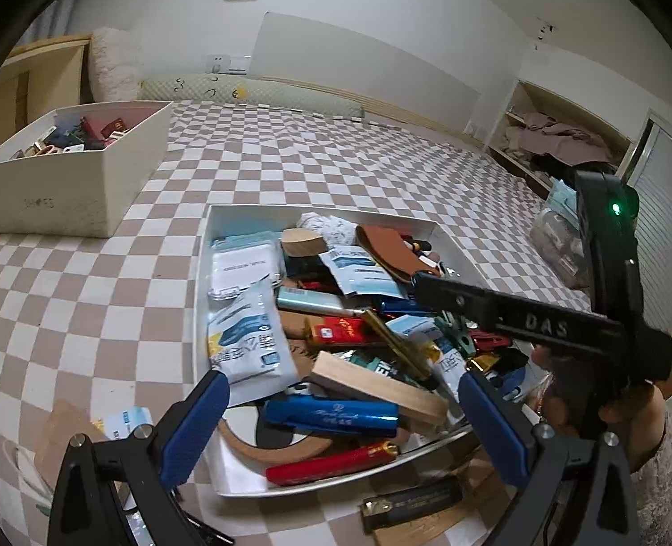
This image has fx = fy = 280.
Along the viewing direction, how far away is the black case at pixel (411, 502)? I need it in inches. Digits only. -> 5.1
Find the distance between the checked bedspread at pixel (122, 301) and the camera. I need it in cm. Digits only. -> 19.8
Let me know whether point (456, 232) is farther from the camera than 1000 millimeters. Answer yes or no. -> No.
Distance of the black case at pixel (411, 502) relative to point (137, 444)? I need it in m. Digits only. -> 0.167
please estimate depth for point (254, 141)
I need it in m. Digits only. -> 0.547
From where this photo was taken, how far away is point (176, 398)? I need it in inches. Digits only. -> 6.3
